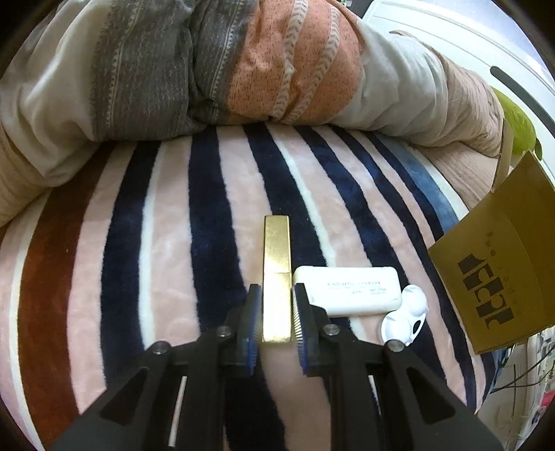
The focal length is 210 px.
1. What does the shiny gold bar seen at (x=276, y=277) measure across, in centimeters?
1.9 cm.
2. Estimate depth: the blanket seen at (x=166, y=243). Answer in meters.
0.139 m.
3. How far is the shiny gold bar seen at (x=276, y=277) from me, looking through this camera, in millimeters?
134 mm.
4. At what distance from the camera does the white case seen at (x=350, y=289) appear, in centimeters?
13.8 cm.
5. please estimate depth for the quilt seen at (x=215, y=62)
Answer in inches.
5.9 in.
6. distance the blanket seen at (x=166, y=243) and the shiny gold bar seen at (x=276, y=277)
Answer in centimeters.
8.3 cm.
